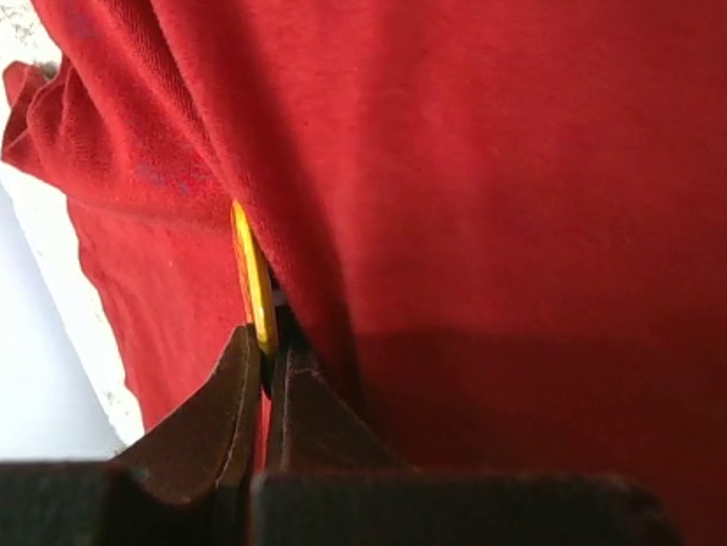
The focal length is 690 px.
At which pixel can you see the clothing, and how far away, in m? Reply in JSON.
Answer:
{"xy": [530, 92], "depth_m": 0.090}

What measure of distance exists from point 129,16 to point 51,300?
504mm

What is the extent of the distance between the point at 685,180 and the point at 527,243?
25mm

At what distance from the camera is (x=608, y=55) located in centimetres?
8.0

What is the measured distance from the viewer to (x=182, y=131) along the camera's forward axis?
0.161m

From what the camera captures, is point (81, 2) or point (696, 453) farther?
point (81, 2)

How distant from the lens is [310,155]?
12.7cm

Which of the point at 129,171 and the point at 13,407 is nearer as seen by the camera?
the point at 129,171

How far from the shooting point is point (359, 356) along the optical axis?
13.9 centimetres

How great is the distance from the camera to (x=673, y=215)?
8.5 cm

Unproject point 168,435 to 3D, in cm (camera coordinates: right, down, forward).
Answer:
(-2.5, 2.1, 8.7)

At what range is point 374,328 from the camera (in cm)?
13.3

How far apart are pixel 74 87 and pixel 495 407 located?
0.165m

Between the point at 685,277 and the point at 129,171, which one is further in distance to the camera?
the point at 129,171

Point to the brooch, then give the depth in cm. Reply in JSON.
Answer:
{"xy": [250, 275], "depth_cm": 13.6}

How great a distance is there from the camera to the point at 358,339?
13.7 centimetres

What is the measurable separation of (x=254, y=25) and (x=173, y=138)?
5.7 cm

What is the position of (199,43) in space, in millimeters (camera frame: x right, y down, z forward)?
(-32, -44, 129)

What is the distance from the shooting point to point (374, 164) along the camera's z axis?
0.115m
